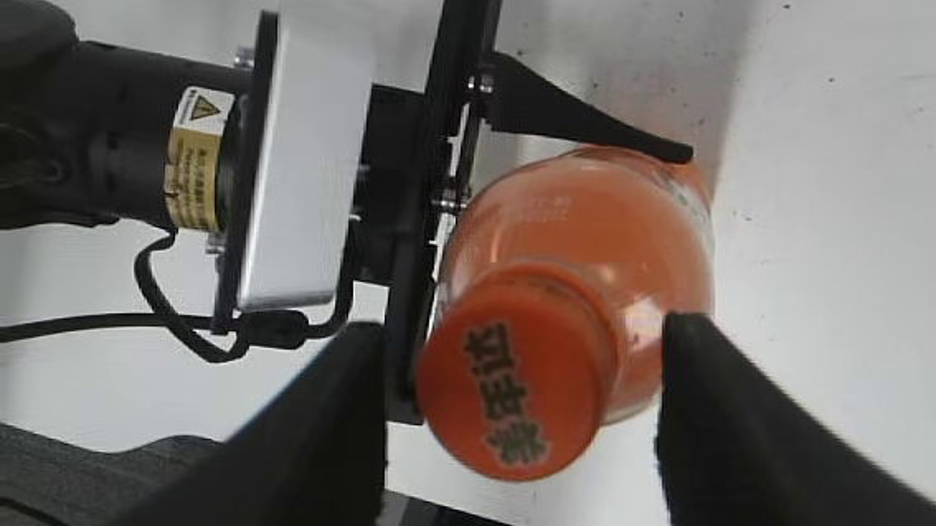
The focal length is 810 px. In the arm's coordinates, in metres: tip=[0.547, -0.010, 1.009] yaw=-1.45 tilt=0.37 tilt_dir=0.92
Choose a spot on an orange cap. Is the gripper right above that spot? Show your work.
Orange cap: pixel (519, 360)
Where the gripper would land: (524, 375)
Gap right in the picture ≈ 0.000 m
Gap up in the picture ≈ 0.004 m
Picture right, in the arm's axes = (cos(yaw), sin(yaw)) = (cos(-1.45), sin(-1.45)) = (0.121, -0.993)
Picture up, in the arm's axes = (-sin(yaw), cos(yaw)) = (0.993, 0.121)
Move = gap right * picture right + gap up * picture up = 0.000 * (0.121, -0.993) + 0.004 * (0.993, 0.121) = (0.004, 0.000) m
Goal = tip + move = (0.547, -0.010) + (0.004, 0.000) = (0.551, -0.010) m
Length of the move = sqrt(0.004^2 + 0.000^2) = 0.004 m
Lined up (within 0.02 m)? 0.004 < 0.02, so yes
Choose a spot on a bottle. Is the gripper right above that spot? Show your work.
Bottle: pixel (570, 259)
Where the gripper would land: (524, 375)
Gap right in the picture ≈ 0.004 m
Gap up in the picture ≈ 0.013 m
Picture right, in the arm's axes = (cos(yaw), sin(yaw)) = (cos(-1.45), sin(-1.45)) = (0.121, -0.993)
Picture up, in the arm's axes = (-sin(yaw), cos(yaw)) = (0.993, 0.121)
Move = gap right * picture right + gap up * picture up = 0.004 * (0.121, -0.993) + 0.013 * (0.993, 0.121) = (0.013, -0.002) m
Goal = tip + move = (0.547, -0.010) + (0.013, -0.002) = (0.560, -0.012) m
Length of the move = sqrt(0.013^2 + (-0.002)^2) = 0.013 m
Lined up (within 0.02 m)? 0.013 < 0.02, so yes
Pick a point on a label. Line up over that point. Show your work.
Label: pixel (203, 111)
Where the gripper would land: (524, 375)
Gap right in the picture ≈ -0.125 m
Gap up in the picture ≈ 0.031 m
Picture right, in the arm's axes = (cos(yaw), sin(yaw)) = (cos(-1.45), sin(-1.45)) = (0.121, -0.993)
Picture up, in the arm's axes = (-sin(yaw), cos(yaw)) = (0.993, 0.121)
Move = gap right * picture right + gap up * picture up = -0.125 * (0.121, -0.993) + 0.031 * (0.993, 0.121) = (0.016, 0.128) m
Goal = tip + move = (0.547, -0.010) + (0.016, 0.128) = (0.563, 0.118) m
Length of the move = sqrt(0.016^2 + 0.128^2) = 0.129 m
Lined up before the move (within 0.02 m)? 0.129 >= 0.02, so no
